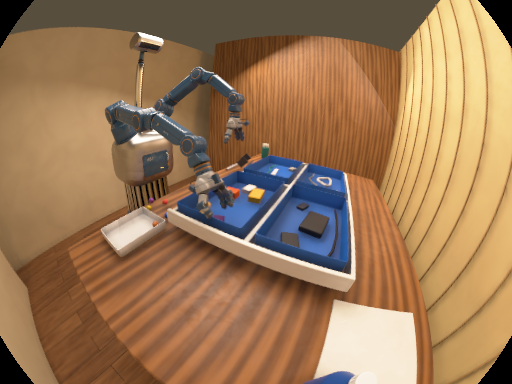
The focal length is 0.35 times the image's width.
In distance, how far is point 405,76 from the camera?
111.2cm

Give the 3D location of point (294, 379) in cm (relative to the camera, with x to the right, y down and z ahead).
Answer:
(7.5, 36.3, 19.7)

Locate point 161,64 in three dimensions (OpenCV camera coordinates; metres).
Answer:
(-1.307, -1.763, 1.751)

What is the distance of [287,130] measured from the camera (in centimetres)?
209.5

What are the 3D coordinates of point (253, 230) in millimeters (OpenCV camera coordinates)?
(-8, 117, 531)

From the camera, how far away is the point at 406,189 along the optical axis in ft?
3.632

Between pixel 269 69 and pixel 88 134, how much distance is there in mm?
2296

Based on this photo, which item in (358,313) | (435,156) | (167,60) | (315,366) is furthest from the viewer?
(167,60)

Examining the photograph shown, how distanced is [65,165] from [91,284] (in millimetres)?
1781

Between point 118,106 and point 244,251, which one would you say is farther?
point 118,106

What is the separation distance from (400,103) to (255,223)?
6.874ft

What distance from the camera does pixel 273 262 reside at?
43.4cm

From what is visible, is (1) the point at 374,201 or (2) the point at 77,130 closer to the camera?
(1) the point at 374,201

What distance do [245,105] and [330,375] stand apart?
2.522m

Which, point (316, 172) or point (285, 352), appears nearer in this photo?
point (285, 352)

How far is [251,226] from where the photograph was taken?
1.864ft

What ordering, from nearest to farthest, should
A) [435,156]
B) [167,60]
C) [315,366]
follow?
1. [315,366]
2. [435,156]
3. [167,60]

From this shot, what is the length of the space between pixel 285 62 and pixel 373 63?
1081mm

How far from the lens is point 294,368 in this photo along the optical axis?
0.724ft

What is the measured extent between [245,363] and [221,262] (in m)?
0.301

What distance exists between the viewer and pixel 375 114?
155.8 centimetres

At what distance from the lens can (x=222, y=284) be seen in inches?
16.49

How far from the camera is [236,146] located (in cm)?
248.2
